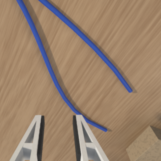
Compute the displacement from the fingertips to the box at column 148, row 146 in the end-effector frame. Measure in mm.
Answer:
124mm to the right, 101mm down and 50mm forward
